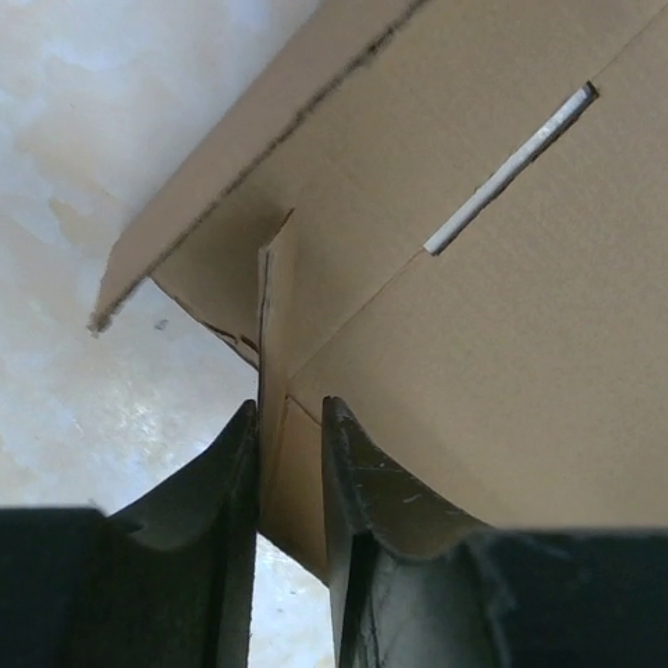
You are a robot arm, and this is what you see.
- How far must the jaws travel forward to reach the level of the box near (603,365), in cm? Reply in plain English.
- In the gripper's forward direction, the gap from the tips to the box near (603,365) measures 2.9 cm.
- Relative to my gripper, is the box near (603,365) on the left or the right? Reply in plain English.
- To reach the box near (603,365), the hand has to go right.
